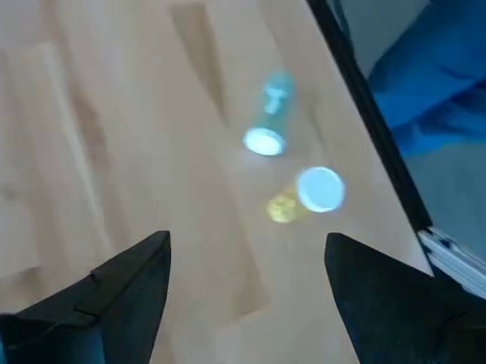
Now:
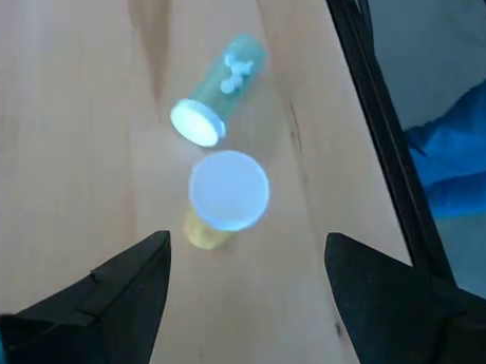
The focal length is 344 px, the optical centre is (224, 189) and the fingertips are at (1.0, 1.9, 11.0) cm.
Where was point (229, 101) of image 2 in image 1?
[276, 119]
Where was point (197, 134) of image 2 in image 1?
[265, 149]
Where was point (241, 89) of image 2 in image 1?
[281, 108]
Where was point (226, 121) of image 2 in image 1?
[283, 138]
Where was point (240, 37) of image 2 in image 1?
[273, 72]
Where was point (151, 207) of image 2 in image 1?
[245, 202]
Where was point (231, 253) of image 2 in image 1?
[303, 225]
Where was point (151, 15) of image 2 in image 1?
[207, 71]
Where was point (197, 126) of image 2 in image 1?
[268, 145]
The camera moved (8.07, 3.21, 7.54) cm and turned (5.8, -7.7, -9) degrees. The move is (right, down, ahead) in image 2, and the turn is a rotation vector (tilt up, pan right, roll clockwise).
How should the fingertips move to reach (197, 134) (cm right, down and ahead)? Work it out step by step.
Same point in image 1: (265, 149)
Lens distortion: small
Without the rotation = (265, 149) rotated by (-5.8, 7.7, 9) degrees = (316, 194)
Disparity in x = 316 - 197 = 119 px
Pixels from centre = 316 - 224 = 92 px
Depth = (focal length · move right - pixels from centre · move ahead) / disparity = (344 · 8.07 - 92 · 7.54) / 119 = (2776.08 - 693.68) / 119 = 2082.4 / 119 = 17.5 cm
Right of the camera = (x - centre x) · depth / focal length = (197 - 224) · 17.5 / 344 = -1.4 cm
Down from the camera = (y - centre y) · depth / focal length = (134 - 189) · 17.5 / 344 = -2.8 cm
Offset = (right, down, depth) - fingertips = (-1.4, -2.8, 17.5) - (1.0, 1.9, 11.0) = (-2.4, -4.7, 6.5) cm
Between the fingers? no
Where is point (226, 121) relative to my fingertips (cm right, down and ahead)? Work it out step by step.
Same point in image 1: (283, 138)
Lens distortion: small
Without the rotation = (283, 138) rotated by (-5.8, 7.7, 9) degrees = (336, 186)
Disparity in x = 336 - 226 = 110 px
Pixels from centre = 336 - 224 = 112 px
Depth = (focal length · move right - pixels from centre · move ahead) / disparity = (344 · 8.07 - 112 · 7.54) / 110 = (2776.08 - 844.48) / 110 = 1931.6 / 110 = 17.6 cm
Right of the camera = (x - centre x) · depth / focal length = (226 - 224) · 17.6 / 344 = 0.1 cm
Down from the camera = (y - centre y) · depth / focal length = (121 - 189) · 17.6 / 344 = -3.5 cm
Offset = (right, down, depth) - fingertips = (0.1, -3.5, 17.6) - (1.0, 1.9, 11.0) = (-0.9, -5.4, 6.6) cm
Between the fingers? no
